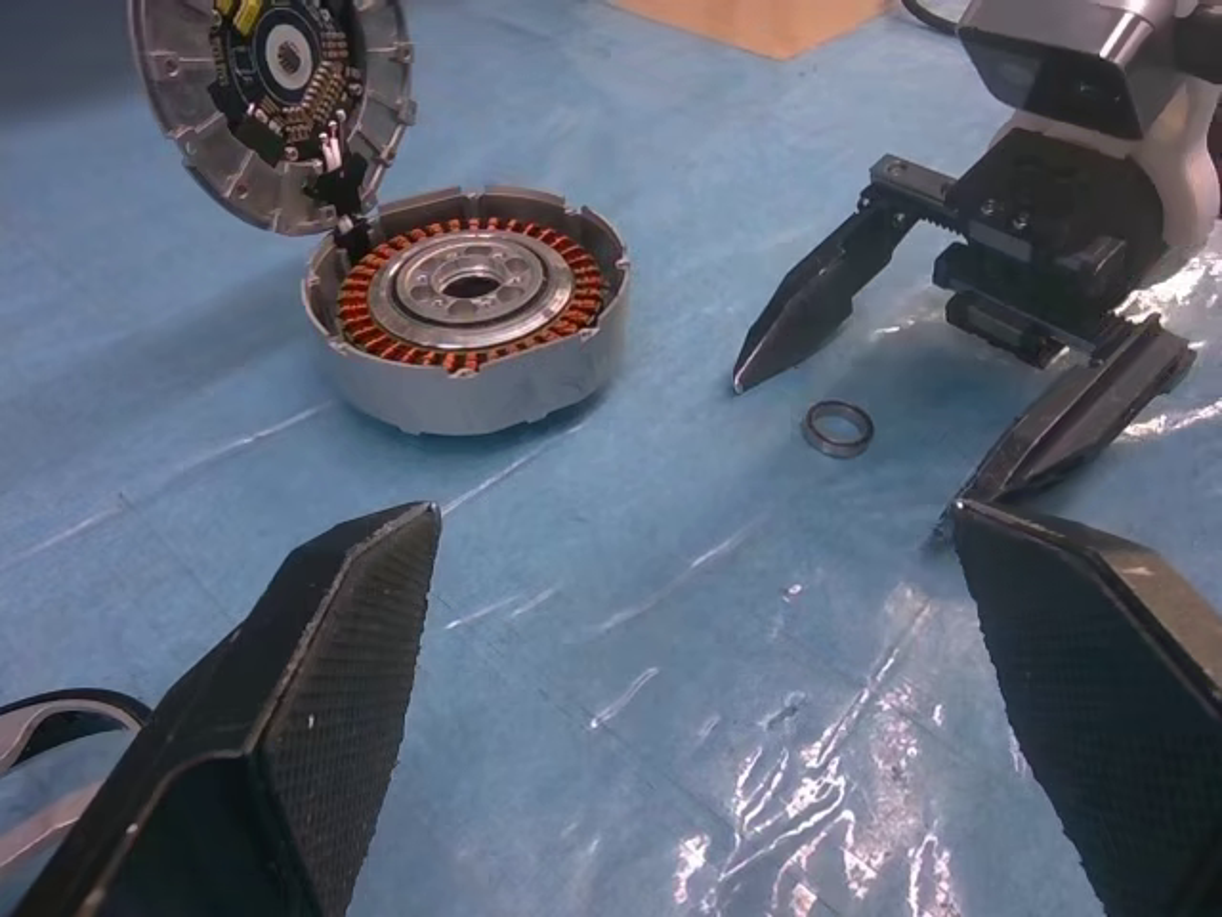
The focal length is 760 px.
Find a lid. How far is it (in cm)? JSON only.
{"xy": [249, 77], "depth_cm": 19.5}
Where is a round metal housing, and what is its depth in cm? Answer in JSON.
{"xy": [468, 291], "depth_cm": 22.3}
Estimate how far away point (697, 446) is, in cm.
21.0
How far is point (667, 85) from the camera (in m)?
0.366
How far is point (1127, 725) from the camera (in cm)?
6.9
